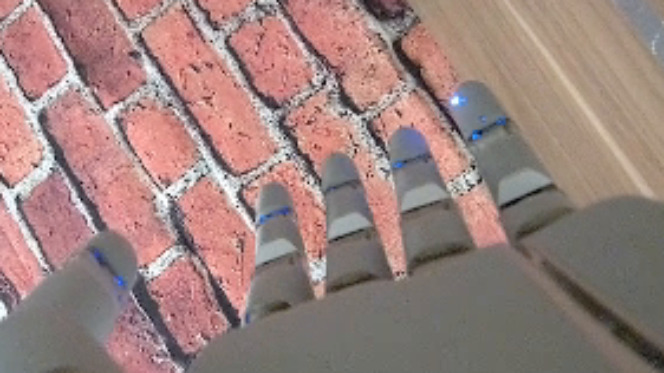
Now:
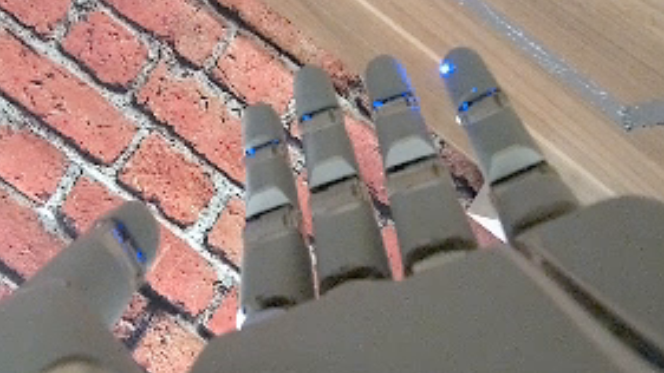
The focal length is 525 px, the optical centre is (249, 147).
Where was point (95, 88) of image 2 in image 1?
[248, 94]
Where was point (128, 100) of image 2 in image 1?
[277, 118]
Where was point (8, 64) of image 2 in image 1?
[173, 41]
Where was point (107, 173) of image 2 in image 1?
[232, 183]
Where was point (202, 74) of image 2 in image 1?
[360, 119]
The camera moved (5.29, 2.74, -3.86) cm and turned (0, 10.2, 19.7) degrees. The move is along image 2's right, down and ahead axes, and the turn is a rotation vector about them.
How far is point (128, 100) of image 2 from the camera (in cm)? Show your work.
In image 1: (277, 118)
Lens distortion: small
Corrected for the turn = (277, 118) rotated by (0, -10.2, -19.7) degrees = (173, 126)
Shift in x = 173 - 128 = 45 px
Pixels from centre = 173 - 249 = -76 px
Depth = (focal length × move right - pixels from centre × move ahead) / shift = (525 × 5.29 - (-76) × (-3.86)) / 45 = (2777.25 - 293.36) / 45 = 2483.89 / 45 = 55.2 cm
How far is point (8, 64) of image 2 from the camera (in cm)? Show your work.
In image 1: (173, 41)
Lens distortion: small, but non-square pixels can throw off triangulation
Depth ≈ 54.3 cm
